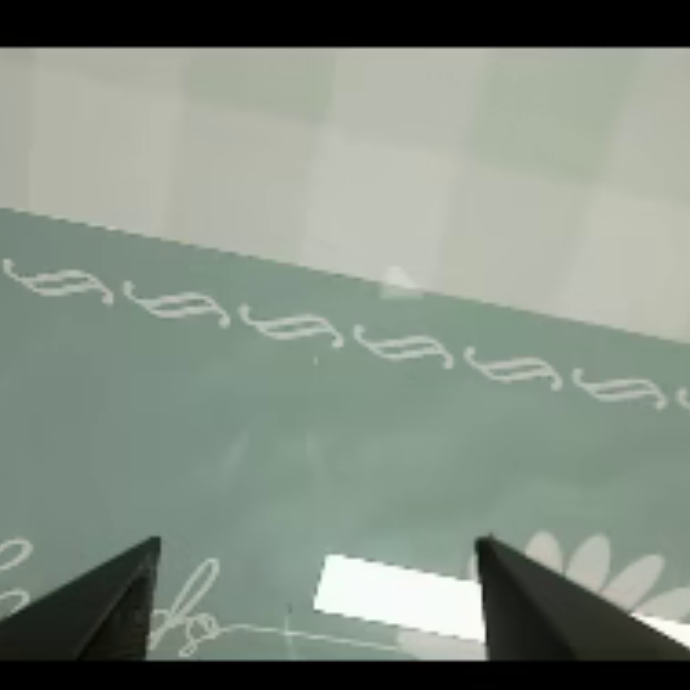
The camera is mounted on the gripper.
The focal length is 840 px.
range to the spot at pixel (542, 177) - 24.8 centimetres
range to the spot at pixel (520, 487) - 28.0 centimetres
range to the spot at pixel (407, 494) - 27.9 centimetres
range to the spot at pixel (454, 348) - 26.3 centimetres
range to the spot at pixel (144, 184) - 24.3 centimetres
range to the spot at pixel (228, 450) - 27.2 centimetres
